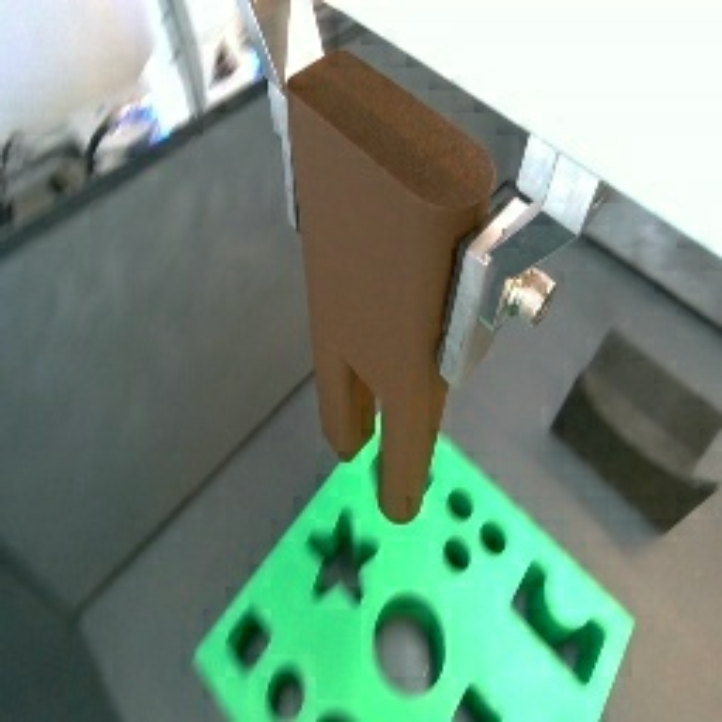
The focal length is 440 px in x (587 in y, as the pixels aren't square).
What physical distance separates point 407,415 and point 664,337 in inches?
18.85

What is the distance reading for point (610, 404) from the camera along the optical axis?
45.7 centimetres

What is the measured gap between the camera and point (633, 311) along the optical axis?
1.718ft

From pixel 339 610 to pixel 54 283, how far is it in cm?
29.7

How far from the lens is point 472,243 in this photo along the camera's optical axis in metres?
0.11

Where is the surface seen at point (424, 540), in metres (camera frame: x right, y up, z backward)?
(0.057, -0.105, -0.352)

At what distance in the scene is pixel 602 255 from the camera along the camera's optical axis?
56.7 cm

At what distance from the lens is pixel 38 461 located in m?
0.35

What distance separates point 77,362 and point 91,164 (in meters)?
0.41

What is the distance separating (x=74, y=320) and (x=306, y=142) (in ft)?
1.02

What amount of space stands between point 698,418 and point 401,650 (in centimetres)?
33.4

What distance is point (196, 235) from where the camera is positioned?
408 millimetres

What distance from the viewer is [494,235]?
0.10 meters

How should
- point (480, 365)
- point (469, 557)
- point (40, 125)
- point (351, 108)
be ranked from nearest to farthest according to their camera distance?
point (351, 108)
point (469, 557)
point (480, 365)
point (40, 125)

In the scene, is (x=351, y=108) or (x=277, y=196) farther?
(x=277, y=196)

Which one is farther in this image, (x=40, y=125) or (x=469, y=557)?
(x=40, y=125)

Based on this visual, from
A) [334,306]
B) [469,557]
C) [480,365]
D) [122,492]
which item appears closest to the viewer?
[334,306]

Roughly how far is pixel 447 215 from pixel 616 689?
374 mm

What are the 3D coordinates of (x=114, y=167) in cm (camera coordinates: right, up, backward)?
(-20.2, 12.5, -37.1)

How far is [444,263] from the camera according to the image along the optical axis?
0.12 m

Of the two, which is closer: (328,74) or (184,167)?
(328,74)

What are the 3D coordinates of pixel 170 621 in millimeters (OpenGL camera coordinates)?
(-155, -165, -373)

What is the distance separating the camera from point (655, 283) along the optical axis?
0.54 m
